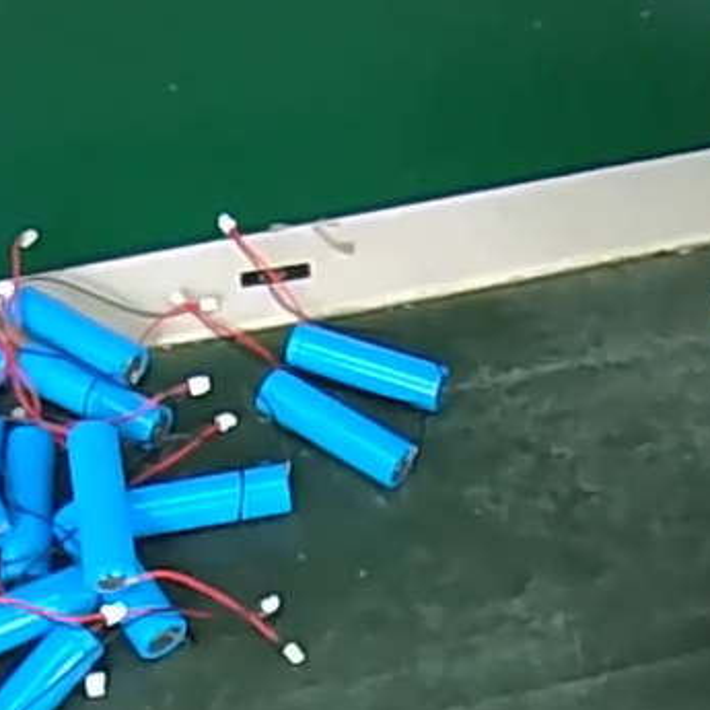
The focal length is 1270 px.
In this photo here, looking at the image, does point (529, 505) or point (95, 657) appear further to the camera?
point (529, 505)

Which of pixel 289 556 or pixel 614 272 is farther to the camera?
pixel 614 272

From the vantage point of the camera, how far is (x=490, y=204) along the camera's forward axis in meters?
0.432

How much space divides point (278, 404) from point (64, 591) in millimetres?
84

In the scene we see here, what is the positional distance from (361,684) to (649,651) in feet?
0.256

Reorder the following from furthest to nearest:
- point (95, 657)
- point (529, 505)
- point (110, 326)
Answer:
point (110, 326), point (529, 505), point (95, 657)

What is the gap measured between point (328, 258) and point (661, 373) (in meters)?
0.116

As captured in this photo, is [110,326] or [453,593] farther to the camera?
[110,326]

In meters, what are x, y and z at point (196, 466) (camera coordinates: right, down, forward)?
(-0.047, 0.033, 0.379)

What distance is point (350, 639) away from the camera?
345 millimetres

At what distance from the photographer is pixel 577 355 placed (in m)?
0.405

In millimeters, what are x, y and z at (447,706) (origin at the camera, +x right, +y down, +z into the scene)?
(24, 93, 333)

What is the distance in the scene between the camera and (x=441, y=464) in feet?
1.247

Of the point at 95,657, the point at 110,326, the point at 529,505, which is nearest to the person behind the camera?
the point at 95,657

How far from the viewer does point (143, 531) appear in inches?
13.78

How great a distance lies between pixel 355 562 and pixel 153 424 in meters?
0.072

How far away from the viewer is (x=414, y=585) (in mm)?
356

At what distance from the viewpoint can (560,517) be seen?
0.367 m

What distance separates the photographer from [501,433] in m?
0.386

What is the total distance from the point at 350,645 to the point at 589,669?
64mm

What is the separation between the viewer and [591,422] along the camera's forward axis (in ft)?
1.272

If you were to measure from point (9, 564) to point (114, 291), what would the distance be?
10.4 centimetres

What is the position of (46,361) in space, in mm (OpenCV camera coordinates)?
(-95, 2, 391)
